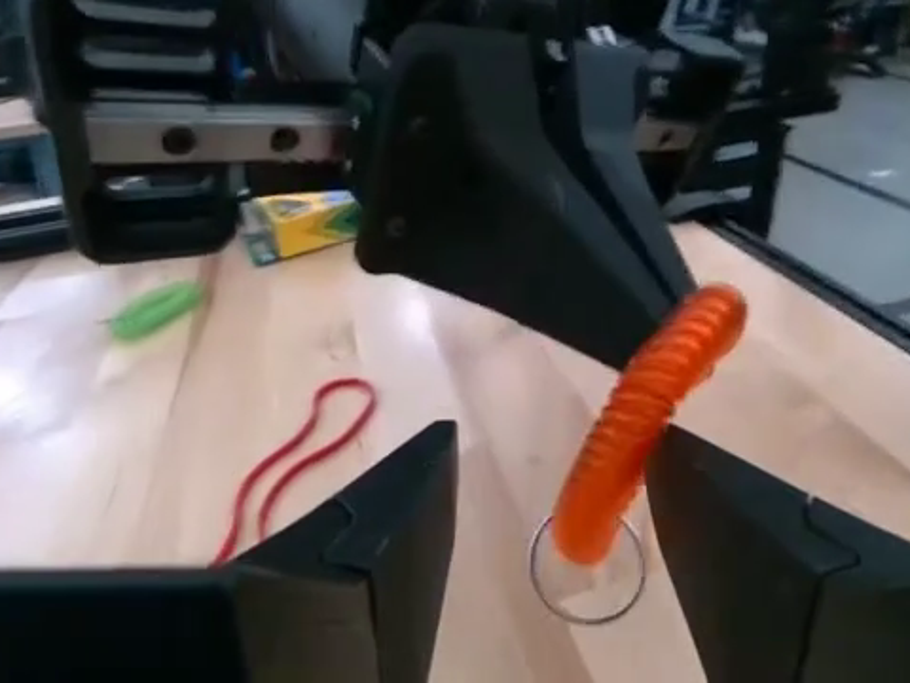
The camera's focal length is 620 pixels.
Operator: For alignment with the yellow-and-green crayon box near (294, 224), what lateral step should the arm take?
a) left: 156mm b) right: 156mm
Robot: a
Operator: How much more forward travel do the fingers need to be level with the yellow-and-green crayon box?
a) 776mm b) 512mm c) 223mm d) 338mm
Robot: d
